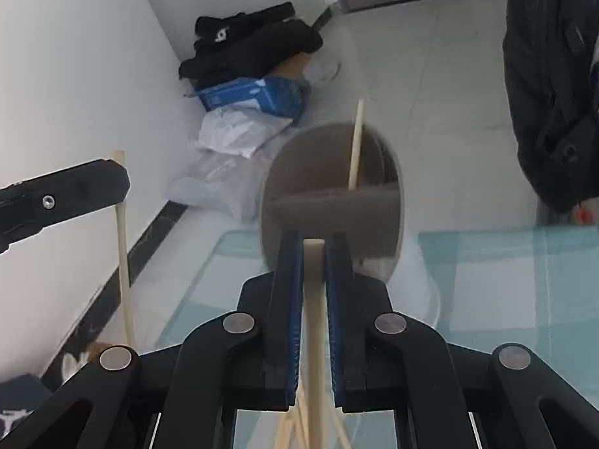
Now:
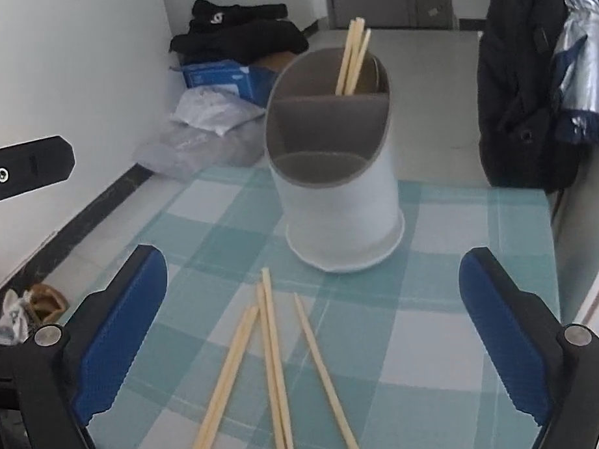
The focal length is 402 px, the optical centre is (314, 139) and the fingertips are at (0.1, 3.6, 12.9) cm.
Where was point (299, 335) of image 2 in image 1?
[335, 444]
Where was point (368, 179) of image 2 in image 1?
[396, 274]
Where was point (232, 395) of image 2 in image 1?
out of view
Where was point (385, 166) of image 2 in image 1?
[411, 249]
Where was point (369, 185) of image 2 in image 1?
[397, 276]
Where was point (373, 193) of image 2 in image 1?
[403, 281]
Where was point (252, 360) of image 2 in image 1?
out of view
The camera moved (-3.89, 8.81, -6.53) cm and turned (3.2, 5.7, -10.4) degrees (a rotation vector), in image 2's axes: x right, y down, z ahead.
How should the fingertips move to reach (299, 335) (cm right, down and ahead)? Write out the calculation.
Match in image 1: (335, 444)
Lens distortion: too large to triangulate
Depth: about 29.7 cm
Right of the camera: about -1.3 cm
Down from the camera: about 15.7 cm
Offset = (right, down, depth) - fingertips = (-1.3, 15.7, 29.7) - (0.1, 3.6, 12.9) = (-1.4, 12.1, 16.8) cm
If I closed now, would that point be between the fingertips? no
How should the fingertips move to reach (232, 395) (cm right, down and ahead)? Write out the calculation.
Match in image 1: out of view, so can't triangulate
Depth: about 25.1 cm
Right of the camera: about -6.1 cm
Down from the camera: about 19.0 cm
Offset = (right, down, depth) - fingertips = (-6.1, 19.0, 25.1) - (0.1, 3.6, 12.9) = (-6.2, 15.4, 12.2) cm
If I closed now, would that point be between the fingertips? no
